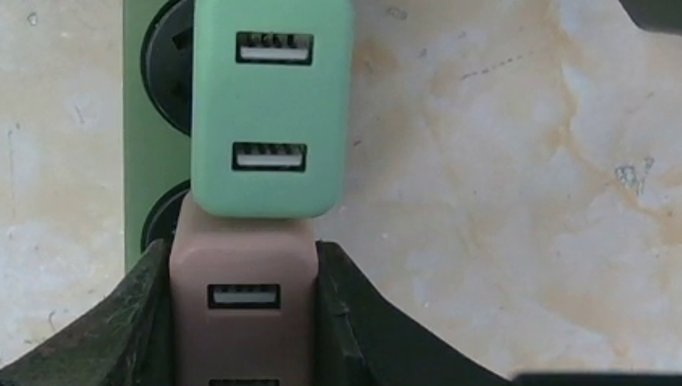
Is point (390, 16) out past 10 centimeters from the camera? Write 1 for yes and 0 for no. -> 1
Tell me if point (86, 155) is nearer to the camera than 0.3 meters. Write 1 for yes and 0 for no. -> 1
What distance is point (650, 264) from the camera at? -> 22.7 centimeters
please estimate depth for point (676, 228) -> 22.5 centimeters
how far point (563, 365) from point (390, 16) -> 12.7 centimeters
